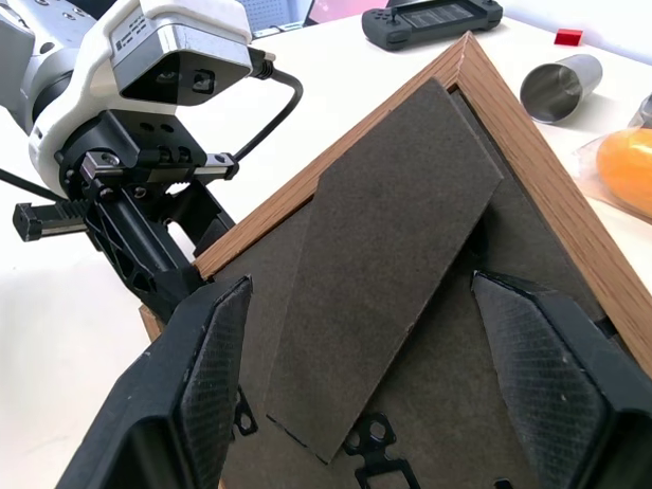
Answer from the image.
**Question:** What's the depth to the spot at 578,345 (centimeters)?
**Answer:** 6.6 cm

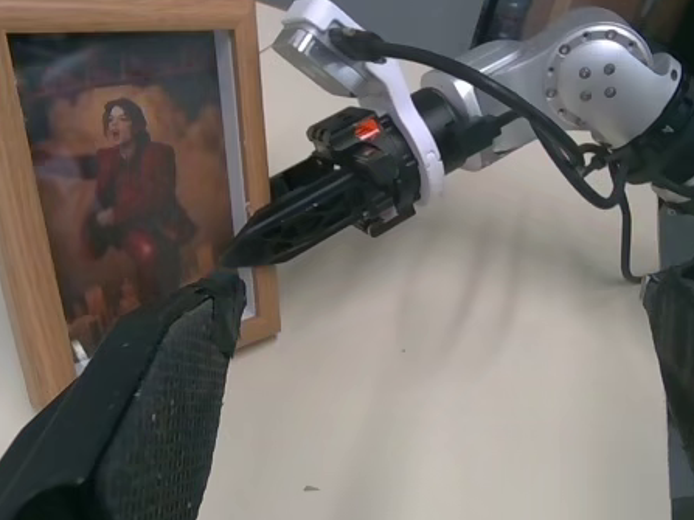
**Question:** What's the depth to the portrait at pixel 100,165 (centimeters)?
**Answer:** 24.2 cm

